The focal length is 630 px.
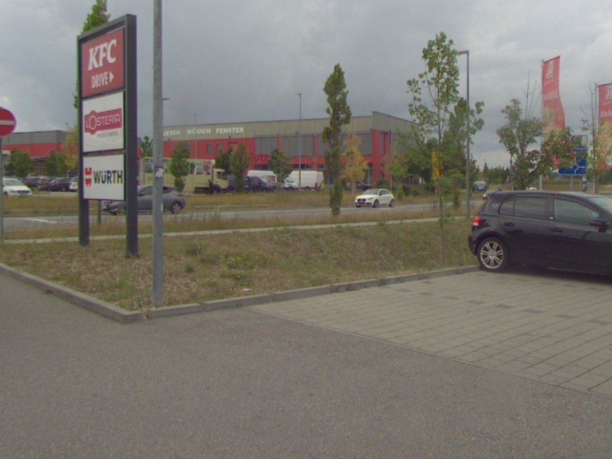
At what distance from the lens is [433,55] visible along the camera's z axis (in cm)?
1767

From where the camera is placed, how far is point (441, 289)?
9.14 metres

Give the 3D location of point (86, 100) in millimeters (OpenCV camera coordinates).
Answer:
(-4614, -2608, 13215)

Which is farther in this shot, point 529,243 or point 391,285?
point 529,243

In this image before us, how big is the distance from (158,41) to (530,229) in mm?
7007

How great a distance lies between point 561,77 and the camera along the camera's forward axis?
23078mm

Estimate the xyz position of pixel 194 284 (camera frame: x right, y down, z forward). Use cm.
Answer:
(-163, 77, 932)

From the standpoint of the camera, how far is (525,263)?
41.0 feet

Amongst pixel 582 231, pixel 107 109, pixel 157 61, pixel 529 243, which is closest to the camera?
pixel 157 61

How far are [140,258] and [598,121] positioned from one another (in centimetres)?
2234

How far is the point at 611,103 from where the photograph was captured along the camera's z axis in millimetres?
29691

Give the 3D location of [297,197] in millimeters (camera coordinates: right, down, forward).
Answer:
(-785, -2697, 55203)

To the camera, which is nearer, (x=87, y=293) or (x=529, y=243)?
(x=87, y=293)

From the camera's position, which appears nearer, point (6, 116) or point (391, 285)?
point (391, 285)

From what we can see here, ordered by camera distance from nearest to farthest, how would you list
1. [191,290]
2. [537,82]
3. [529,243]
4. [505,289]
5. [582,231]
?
[191,290], [505,289], [582,231], [529,243], [537,82]

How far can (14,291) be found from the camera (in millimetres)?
8490

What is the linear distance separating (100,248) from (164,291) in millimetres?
4816

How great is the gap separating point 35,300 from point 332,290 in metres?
3.86

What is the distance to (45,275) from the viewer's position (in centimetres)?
988

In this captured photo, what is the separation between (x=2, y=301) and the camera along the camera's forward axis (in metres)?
7.80

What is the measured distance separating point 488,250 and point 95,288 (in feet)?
22.6

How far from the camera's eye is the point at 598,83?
30133 mm

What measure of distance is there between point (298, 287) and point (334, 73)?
65.0ft
